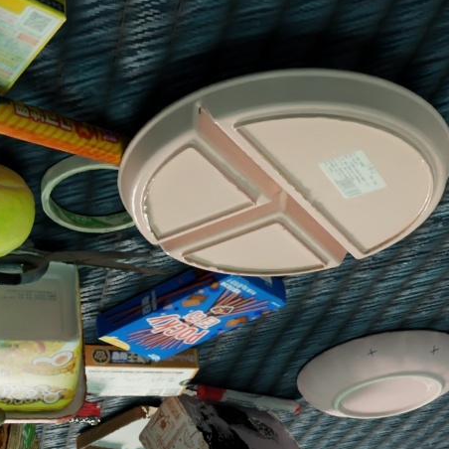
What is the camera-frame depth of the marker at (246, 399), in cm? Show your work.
Edges: (190, 390), (302, 408)
Real span parallel to the image plane ≈ 13.1 cm
Span in the image = √((302 − 190)² + (408 − 390)²) = 113 px
Focal length ≈ 910 px
Depth = focal length × real span / span in the image = 910 × 13.1 / 113 = 105.5 cm
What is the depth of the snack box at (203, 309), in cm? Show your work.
Edges: (110, 344), (267, 277)
Real span parallel to the image plane ≈ 15.5 cm
Span in the image = √((267 − 110)² + (344 − 277)²) = 171 px
Depth = focal length × real span / span in the image = 910 × 15.5 / 171 = 82.5 cm
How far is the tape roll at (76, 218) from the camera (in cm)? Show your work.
Edges: (44, 212), (126, 212)
Real span parallel to the image plane ≈ 6.0 cm
Span in the image = 126 − 44 = 82 px
Depth = focal length × real span / span in the image = 910 × 6.0 / 82 = 66.6 cm
